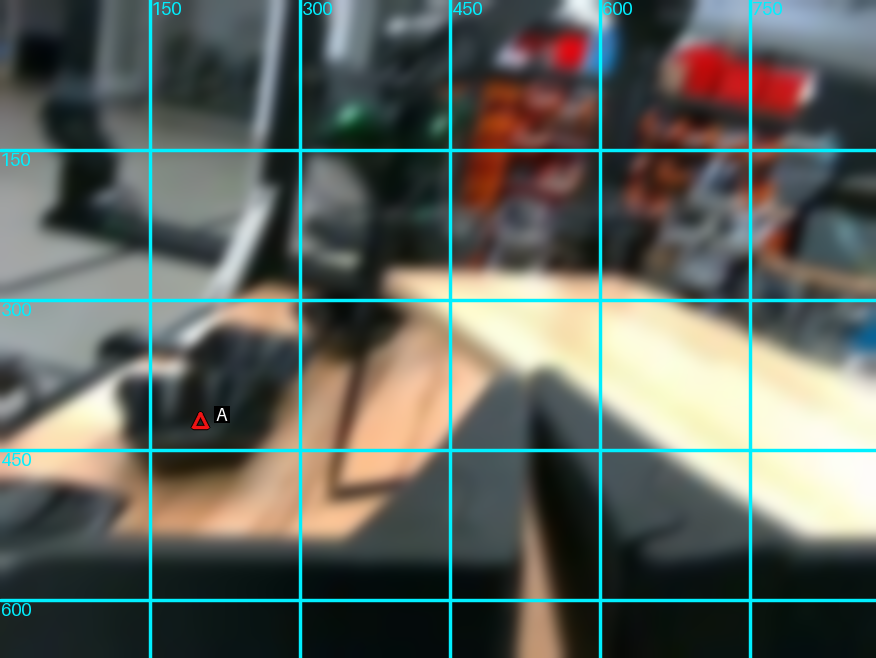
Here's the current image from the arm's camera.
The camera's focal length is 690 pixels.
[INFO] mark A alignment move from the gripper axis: 18 centimeters left, then 19 centimeters down
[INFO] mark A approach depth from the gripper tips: 29 centimeters
